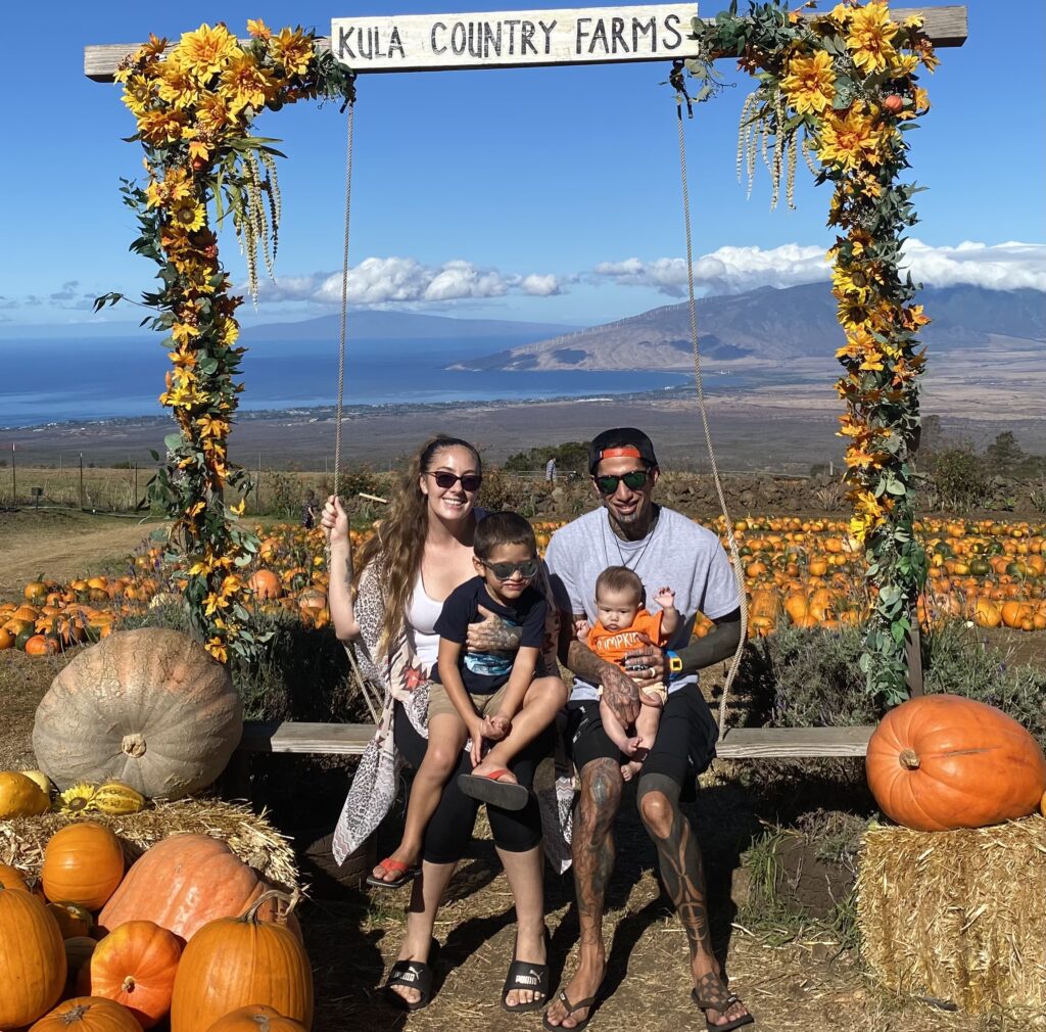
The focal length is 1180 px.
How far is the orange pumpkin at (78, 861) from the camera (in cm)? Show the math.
Edge pixels: (89, 821), (89, 911)
True size: about 28.1 cm
Apparent size = 911 - 821 = 90 px
Depth = focal length * true size / apparent size = 1180 * 28.1 / 90 = 368.4 cm
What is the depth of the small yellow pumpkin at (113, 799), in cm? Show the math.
Edge pixels: (88, 801), (145, 801)
True size: about 19.7 cm
Apparent size = 145 - 88 = 57 px
Depth = focal length * true size / apparent size = 1180 * 19.7 / 57 = 407.8 cm
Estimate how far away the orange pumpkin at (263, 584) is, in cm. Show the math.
Edge pixels: (249, 584), (281, 584)
True size: about 24.3 cm
Apparent size = 281 - 249 = 32 px
Depth = focal length * true size / apparent size = 1180 * 24.3 / 32 = 896.1 cm
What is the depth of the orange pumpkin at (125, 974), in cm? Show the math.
Edge pixels: (157, 924), (118, 1004)
True size: about 25.1 cm
Apparent size = sqrt((157 - 118)^2 + (1004 - 924)^2) = 89 px
Depth = focal length * true size / apparent size = 1180 * 25.1 / 89 = 332.8 cm
